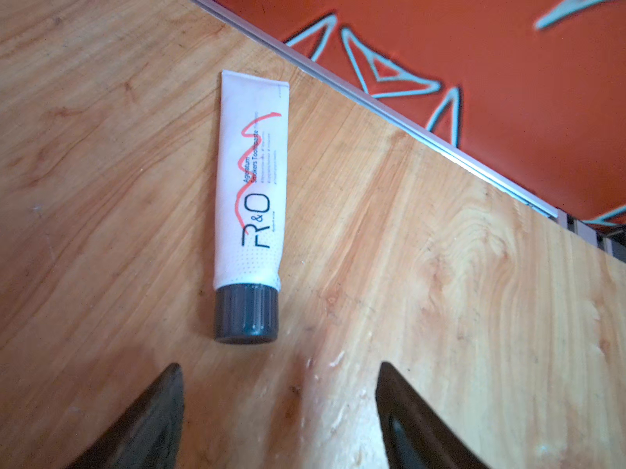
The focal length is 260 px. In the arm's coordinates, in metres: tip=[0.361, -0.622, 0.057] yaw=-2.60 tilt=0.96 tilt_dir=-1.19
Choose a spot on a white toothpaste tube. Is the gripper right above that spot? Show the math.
White toothpaste tube: at (248, 182)
Where the gripper would land: (263, 376)
Gap right in the image ≈ -0.013 m
Gap up in the image ≈ 0.086 m
Image right, in the arm's axes = (cos(yaw), sin(yaw)) = (cos(-2.60), sin(-2.60)) = (-0.857, -0.516)
Image up, in the arm's axes = (-sin(yaw), cos(yaw)) = (0.516, -0.857)
Move = gap right × image right + gap up × image up = -0.013 × (-0.857, -0.516) + 0.086 × (0.516, -0.857) = (0.056, -0.067) m
Target = tip + move = (0.361, -0.622) + (0.056, -0.067) = (0.417, -0.689) m
Length of the move = √(0.056² + (-0.067)²) = 0.087 m
Lined up (within 0.02 m)? 0.087 ≥ 0.02, so no
